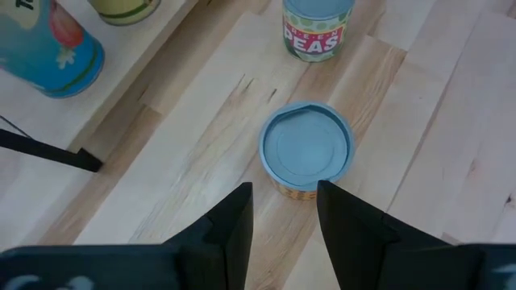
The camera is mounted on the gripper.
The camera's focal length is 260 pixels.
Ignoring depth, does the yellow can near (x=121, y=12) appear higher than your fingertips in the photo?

Yes.

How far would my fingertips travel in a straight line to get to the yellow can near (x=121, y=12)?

Around 23.2 cm, I'd say.

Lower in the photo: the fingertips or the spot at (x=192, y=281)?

The spot at (x=192, y=281) is lower in the photo.

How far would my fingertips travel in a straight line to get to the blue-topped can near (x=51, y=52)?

Around 20.3 cm, I'd say.

